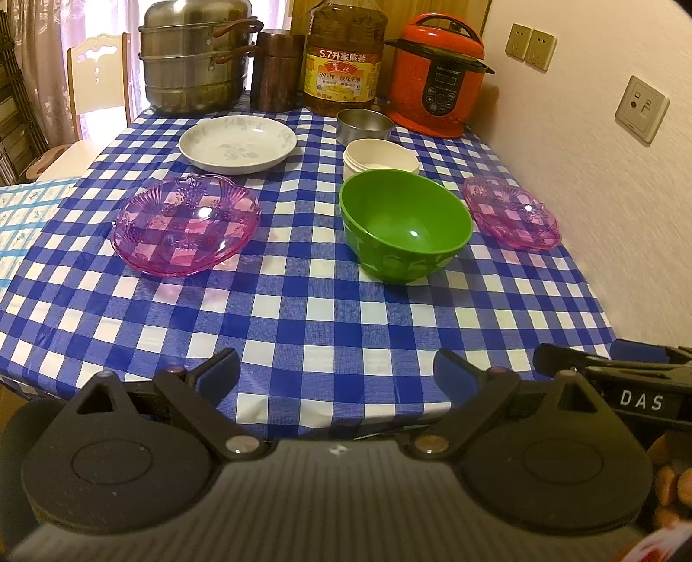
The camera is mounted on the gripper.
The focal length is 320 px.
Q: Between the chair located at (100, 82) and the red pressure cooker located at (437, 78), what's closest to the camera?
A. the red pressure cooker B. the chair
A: A. the red pressure cooker
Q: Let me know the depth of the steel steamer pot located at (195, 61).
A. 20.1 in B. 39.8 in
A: A. 20.1 in
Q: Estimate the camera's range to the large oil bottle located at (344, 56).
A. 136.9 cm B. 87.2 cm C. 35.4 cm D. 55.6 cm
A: D. 55.6 cm
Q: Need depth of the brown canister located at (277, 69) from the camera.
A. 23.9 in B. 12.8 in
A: A. 23.9 in
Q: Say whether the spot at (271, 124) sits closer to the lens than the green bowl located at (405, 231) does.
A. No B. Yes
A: A. No
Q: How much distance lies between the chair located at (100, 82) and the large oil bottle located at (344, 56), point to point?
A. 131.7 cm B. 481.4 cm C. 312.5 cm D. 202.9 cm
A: A. 131.7 cm
